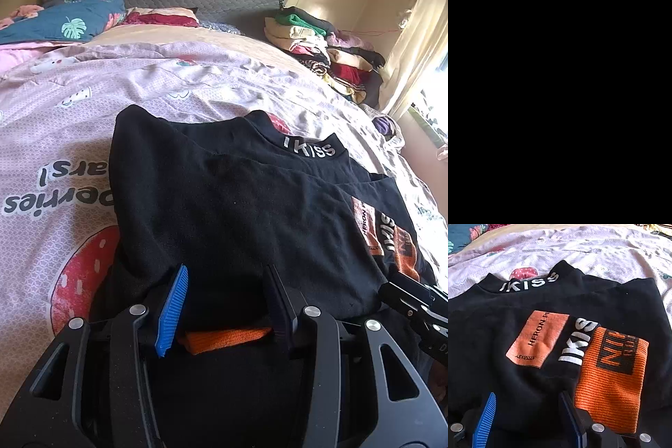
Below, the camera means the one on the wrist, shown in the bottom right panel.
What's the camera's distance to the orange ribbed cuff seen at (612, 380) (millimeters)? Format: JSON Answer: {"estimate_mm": 115}
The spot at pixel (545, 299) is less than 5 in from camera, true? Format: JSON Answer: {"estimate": false}
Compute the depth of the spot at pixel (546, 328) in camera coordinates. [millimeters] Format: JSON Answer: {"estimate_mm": 161}
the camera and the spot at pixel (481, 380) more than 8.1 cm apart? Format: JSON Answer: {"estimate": true}
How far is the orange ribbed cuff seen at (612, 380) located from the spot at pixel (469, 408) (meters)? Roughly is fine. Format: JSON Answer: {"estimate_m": 0.11}
